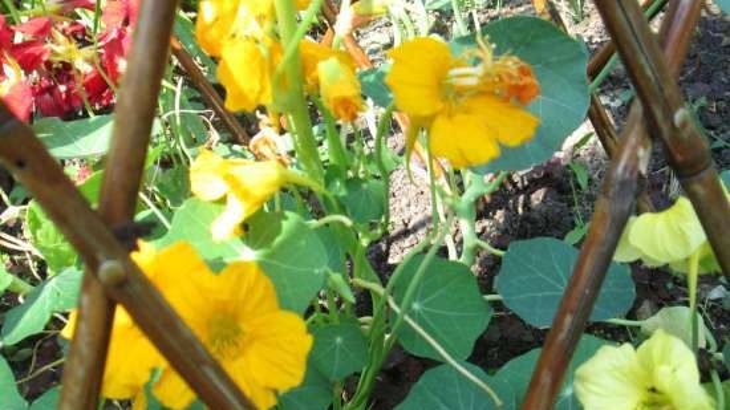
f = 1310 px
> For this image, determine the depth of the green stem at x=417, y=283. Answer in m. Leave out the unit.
0.540
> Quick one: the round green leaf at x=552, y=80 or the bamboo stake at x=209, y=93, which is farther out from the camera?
bamboo stake
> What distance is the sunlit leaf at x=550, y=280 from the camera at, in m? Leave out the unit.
0.579
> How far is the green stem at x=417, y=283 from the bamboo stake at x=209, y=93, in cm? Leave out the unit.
18.9
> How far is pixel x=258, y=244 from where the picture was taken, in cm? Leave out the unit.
51.9
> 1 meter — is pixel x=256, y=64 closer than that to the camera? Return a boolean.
true
